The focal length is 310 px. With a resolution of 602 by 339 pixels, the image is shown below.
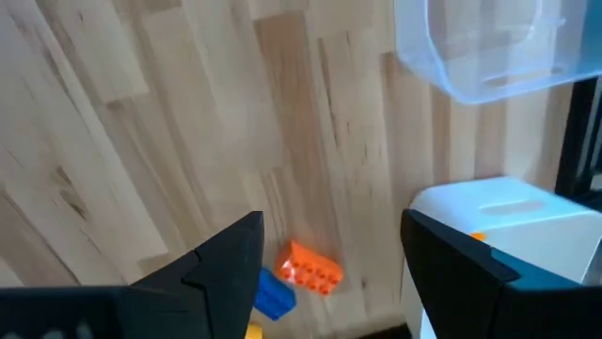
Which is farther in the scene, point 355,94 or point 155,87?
point 355,94

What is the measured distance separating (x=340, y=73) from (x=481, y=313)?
21.4 centimetres

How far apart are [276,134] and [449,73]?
0.159 m

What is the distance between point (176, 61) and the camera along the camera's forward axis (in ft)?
0.739

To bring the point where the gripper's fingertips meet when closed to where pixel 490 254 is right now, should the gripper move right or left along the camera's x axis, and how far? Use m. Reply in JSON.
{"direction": "right", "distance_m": 0.033}

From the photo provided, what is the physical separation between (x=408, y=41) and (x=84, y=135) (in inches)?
10.55

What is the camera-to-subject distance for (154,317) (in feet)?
0.143

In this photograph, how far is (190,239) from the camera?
28.8 centimetres

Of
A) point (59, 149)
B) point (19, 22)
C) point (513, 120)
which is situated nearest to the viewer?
point (19, 22)

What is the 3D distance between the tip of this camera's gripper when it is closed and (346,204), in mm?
195

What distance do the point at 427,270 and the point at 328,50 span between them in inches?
7.76

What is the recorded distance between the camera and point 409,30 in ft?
0.799

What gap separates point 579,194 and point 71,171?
1.620 feet

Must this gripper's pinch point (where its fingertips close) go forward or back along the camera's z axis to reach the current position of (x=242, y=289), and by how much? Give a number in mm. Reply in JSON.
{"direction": "back", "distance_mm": 28}

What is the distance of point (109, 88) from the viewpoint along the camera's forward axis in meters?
0.225

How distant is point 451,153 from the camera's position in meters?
0.297

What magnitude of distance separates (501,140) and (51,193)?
1.346 feet

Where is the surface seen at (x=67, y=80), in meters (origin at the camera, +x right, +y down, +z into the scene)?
(-0.173, -0.064, 0.218)

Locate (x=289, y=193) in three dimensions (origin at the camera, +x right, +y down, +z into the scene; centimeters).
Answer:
(-1.6, 2.3, 28.6)

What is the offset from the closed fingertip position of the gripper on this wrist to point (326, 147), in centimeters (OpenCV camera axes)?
(0.8, -3.8, 16.4)

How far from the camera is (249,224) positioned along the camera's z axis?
0.093 meters

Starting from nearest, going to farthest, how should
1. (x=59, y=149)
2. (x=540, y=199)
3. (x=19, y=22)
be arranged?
(x=19, y=22)
(x=59, y=149)
(x=540, y=199)

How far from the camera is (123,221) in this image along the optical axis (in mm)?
269

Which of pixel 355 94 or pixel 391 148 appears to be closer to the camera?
pixel 355 94

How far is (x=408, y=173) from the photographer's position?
11.77 inches

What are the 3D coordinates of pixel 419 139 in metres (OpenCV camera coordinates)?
(0.107, -0.028, 0.285)

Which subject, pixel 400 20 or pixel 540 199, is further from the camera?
pixel 540 199
